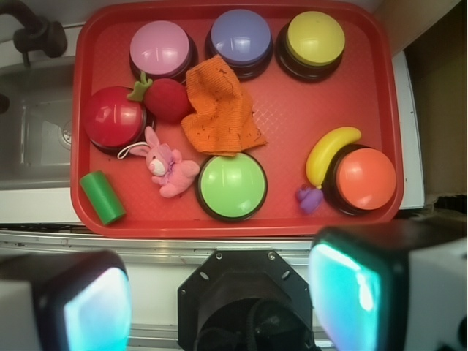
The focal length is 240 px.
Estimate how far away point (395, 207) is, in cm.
27.8
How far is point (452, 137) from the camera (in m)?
0.263
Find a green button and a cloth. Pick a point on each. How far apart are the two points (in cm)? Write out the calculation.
Green button: pixel (232, 186), depth ≈ 26.1 cm
Cloth: pixel (221, 110), depth ≈ 25.4 cm
Offset across the image ≈ 8.1 cm
Depth offset = 26.1 - 25.4 = 0.7 cm
Distance = √(offset across the image² + depth offset²) = √(8.1² + 0.7²) = 8.1 cm
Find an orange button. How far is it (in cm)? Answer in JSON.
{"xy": [365, 178], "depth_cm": 25.9}
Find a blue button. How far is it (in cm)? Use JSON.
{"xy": [240, 36], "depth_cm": 26.8}
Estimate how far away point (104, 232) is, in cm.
27.9
